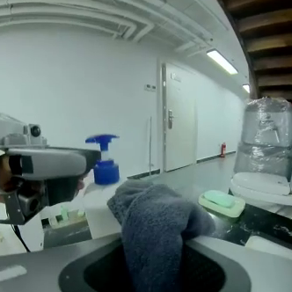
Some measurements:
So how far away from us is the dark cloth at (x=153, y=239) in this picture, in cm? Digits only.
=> 6.1
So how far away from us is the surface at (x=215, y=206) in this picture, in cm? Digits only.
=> 30.5
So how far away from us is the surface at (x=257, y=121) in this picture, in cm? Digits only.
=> 97.3
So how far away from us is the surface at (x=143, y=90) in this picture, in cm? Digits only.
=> 208.3
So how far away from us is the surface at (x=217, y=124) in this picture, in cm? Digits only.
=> 328.7
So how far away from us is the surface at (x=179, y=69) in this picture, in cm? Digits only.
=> 239.9
